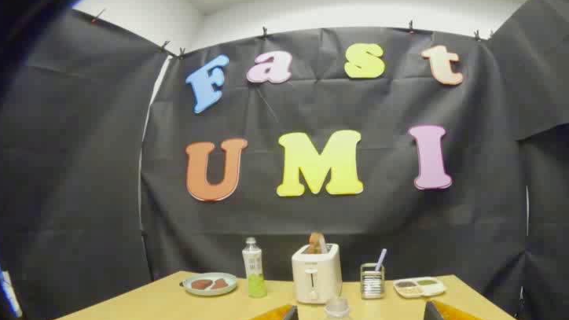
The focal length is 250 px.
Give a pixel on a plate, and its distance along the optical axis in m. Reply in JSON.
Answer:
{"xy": [210, 285], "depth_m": 0.759}

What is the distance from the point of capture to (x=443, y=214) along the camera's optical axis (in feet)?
2.698

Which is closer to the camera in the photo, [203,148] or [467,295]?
[467,295]

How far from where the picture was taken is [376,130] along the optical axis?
0.995 m

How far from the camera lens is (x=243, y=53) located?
4.296ft

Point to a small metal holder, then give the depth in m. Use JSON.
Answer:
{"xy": [372, 281], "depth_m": 0.628}

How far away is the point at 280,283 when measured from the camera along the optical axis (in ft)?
2.725

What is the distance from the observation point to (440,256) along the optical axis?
0.778 meters

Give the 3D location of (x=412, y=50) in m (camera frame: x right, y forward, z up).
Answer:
(0.581, 1.062, 0.677)

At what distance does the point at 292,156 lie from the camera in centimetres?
105.8

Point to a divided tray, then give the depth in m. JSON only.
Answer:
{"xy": [419, 287], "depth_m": 0.589}

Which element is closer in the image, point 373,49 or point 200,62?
point 373,49

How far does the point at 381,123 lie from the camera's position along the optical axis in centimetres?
99.7

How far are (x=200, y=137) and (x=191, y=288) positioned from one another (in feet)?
2.570

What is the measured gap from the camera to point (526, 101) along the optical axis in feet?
2.228

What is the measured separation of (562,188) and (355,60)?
1.099m

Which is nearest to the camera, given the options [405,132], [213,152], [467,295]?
[467,295]

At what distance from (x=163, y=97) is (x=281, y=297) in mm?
1362

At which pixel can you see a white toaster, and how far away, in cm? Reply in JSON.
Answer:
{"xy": [316, 273], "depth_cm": 61.8}

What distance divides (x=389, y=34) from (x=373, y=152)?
0.778 metres

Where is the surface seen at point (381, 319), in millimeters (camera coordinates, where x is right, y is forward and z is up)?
(206, 453, -432)
